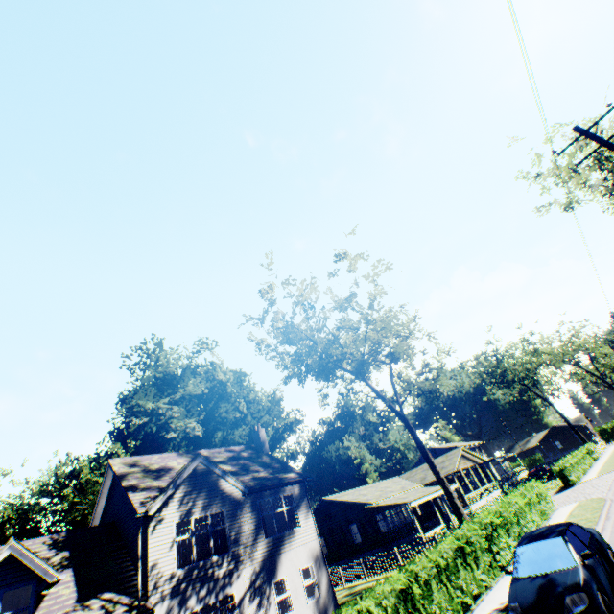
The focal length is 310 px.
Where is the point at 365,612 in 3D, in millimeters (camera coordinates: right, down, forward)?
(1551, 8165, 8203)

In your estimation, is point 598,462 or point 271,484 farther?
point 598,462

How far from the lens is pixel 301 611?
1622 centimetres

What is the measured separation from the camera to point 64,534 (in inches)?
630

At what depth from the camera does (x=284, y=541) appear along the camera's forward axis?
17953 mm

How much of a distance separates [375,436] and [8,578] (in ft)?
232

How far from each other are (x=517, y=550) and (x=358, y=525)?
26416 mm

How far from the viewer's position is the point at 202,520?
16.3m

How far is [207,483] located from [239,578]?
4726 mm

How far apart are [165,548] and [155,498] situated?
7.31 feet

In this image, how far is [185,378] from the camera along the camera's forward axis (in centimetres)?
4728

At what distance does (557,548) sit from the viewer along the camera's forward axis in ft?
25.7

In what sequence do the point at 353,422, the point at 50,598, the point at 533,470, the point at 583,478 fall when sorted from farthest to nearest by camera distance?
1. the point at 353,422
2. the point at 533,470
3. the point at 583,478
4. the point at 50,598

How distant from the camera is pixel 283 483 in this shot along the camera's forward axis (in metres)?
20.1

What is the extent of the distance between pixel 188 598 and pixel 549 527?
14.8 metres

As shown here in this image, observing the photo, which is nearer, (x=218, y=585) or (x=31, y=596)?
(x=31, y=596)

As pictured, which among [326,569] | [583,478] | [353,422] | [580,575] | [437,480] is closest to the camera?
[580,575]

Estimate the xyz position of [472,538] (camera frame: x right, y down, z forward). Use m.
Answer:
(6.68, 9.36, 12.40)

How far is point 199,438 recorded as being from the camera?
48.3m

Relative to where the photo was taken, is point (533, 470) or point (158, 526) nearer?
point (158, 526)

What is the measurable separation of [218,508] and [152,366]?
34164mm

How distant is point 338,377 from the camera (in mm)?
31109

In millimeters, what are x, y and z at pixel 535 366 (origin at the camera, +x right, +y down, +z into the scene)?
(41388, 10672, 55531)
